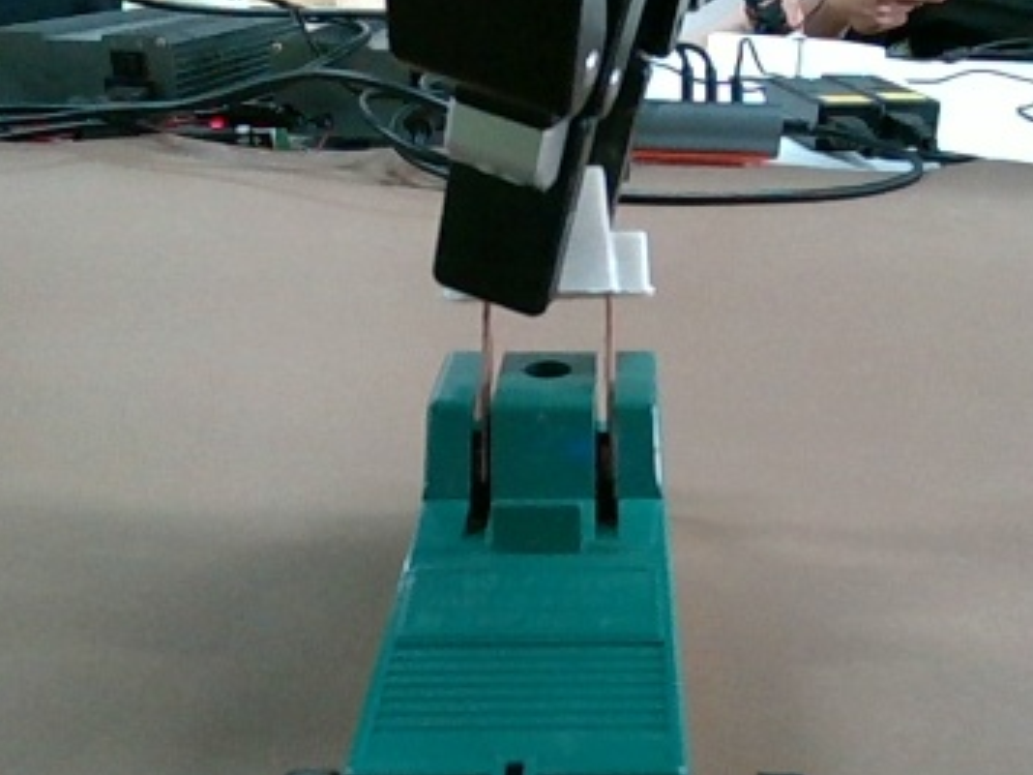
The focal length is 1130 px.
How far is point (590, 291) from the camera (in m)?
0.207
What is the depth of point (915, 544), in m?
0.253
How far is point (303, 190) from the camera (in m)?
0.548
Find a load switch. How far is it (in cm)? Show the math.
Position in the image: (520, 703)
Endpoints: (378, 650), (680, 650)
Apparent size = 680 - 378 = 302 px
Actual size ~ 4.3 cm
Depth = focal length * actual size / apparent size = 1130 * 4.3 / 302 = 16.1 cm
